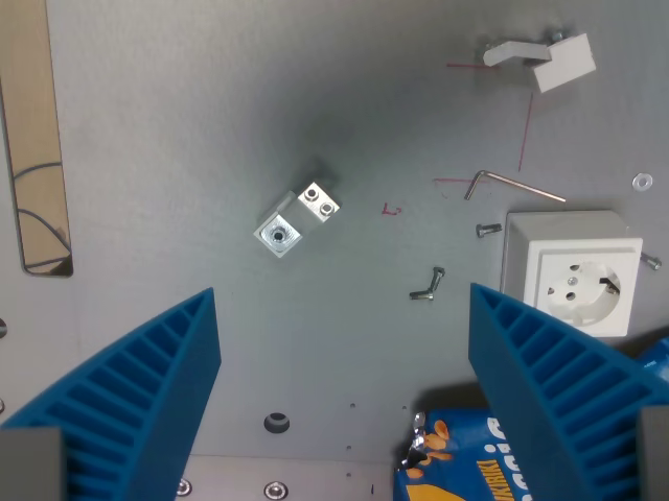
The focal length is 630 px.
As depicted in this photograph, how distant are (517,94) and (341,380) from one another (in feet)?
0.611

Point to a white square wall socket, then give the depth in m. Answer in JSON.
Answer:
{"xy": [575, 271], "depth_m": 0.319}

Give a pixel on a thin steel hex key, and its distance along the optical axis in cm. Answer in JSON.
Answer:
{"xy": [531, 189], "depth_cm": 33.0}

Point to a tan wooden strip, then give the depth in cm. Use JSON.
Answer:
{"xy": [31, 136], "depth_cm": 31.5}

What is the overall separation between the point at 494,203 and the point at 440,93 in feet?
0.213

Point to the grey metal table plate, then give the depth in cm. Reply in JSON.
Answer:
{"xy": [209, 157], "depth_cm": 32.0}

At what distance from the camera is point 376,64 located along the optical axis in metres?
0.304

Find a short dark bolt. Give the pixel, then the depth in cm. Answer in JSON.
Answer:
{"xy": [487, 229], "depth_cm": 33.9}

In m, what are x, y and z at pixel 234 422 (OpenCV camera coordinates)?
(-0.061, 0.096, 0.388)

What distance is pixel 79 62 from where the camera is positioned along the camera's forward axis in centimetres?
30.1

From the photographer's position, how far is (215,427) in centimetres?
38.9

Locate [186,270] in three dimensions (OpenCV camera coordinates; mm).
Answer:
(-81, 3, 346)

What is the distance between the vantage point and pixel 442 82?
0.308m

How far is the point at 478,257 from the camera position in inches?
13.61

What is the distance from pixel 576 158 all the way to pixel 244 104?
0.169 metres

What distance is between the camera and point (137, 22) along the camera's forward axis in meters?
0.294

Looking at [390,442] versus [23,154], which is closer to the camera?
[23,154]

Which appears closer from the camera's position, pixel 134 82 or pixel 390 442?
pixel 134 82

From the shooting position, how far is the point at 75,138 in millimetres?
315

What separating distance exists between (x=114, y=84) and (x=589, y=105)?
9.05 inches

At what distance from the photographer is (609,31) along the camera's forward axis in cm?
29.9

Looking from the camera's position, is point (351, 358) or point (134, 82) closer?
point (134, 82)
